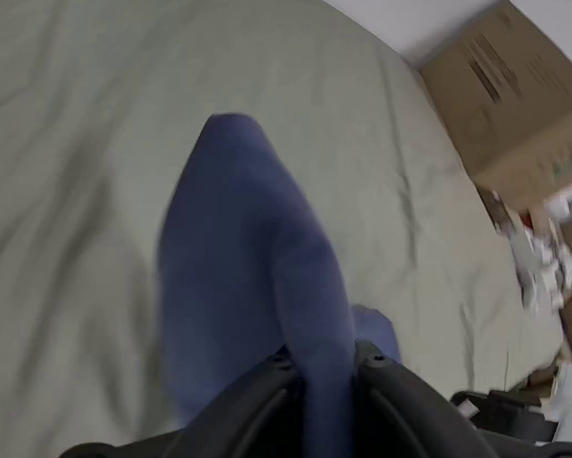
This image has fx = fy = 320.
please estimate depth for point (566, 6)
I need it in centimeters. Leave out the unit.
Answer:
72.0
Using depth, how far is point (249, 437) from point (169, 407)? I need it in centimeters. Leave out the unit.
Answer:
21.1
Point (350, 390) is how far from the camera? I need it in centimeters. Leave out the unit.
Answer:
8.6
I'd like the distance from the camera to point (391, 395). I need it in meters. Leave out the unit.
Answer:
0.071
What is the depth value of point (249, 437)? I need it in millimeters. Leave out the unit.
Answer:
64
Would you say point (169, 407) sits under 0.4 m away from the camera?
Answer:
yes
